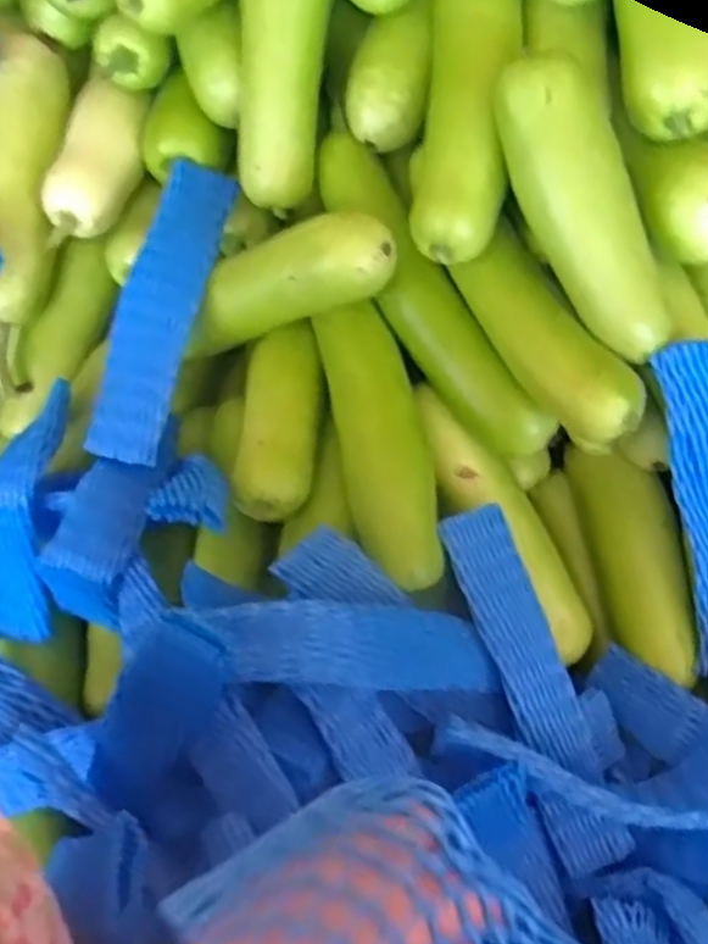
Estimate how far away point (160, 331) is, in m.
0.620
